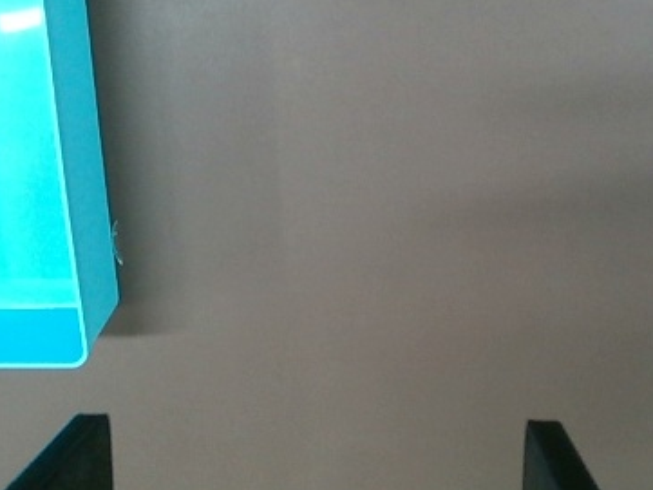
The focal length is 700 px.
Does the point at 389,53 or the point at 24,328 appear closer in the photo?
the point at 389,53

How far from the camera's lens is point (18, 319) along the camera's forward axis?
0.67 meters

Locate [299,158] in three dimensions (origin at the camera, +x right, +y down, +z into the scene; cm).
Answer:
(-2.4, -7.7, 61.8)

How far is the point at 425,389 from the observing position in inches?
26.64

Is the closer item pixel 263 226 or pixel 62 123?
pixel 62 123

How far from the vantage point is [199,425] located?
0.70 metres

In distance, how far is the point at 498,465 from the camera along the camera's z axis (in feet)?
2.28

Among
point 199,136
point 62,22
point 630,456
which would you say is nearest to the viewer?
point 62,22

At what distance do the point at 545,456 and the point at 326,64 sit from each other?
1.636 ft

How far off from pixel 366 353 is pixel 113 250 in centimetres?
25.2

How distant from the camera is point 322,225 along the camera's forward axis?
634 mm

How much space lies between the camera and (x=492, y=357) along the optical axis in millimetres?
662

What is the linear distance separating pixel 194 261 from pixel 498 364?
0.984ft

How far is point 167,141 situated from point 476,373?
0.36m

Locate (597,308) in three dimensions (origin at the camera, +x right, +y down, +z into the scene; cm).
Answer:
(25.1, 5.8, 64.0)

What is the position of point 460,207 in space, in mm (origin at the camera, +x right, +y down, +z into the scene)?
(120, -34, 621)

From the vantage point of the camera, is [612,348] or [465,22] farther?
[612,348]

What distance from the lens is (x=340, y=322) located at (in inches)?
26.04

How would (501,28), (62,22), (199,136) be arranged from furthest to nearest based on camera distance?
(199,136)
(501,28)
(62,22)

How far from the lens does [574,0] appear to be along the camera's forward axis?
1.840 ft

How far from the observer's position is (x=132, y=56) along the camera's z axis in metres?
0.60

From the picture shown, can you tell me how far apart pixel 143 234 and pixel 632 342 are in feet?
1.52

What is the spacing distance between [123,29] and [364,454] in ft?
1.49
